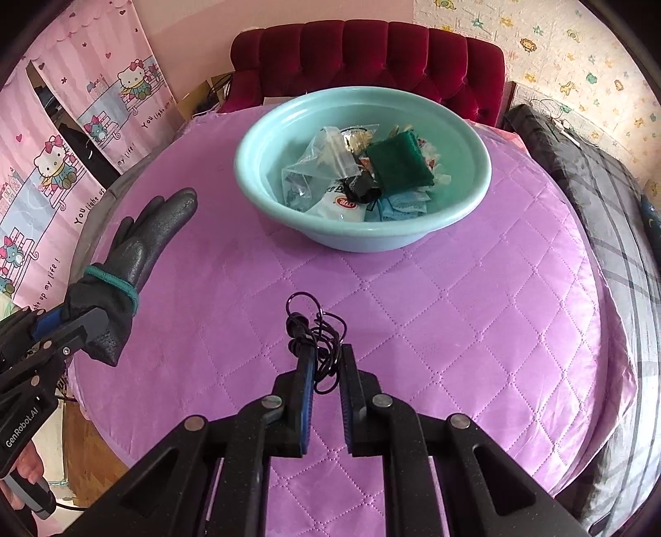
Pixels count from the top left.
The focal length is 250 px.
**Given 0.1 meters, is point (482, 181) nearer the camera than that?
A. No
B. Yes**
A.

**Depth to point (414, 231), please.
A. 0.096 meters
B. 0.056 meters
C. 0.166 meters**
C.

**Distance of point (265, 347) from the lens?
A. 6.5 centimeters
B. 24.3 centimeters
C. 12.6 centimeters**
B.

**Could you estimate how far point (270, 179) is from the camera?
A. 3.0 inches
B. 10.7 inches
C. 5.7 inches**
B.

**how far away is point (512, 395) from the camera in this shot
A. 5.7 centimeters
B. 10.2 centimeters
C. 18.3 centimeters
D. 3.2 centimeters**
C.

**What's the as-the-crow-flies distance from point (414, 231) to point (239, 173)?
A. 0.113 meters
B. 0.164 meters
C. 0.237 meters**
B.

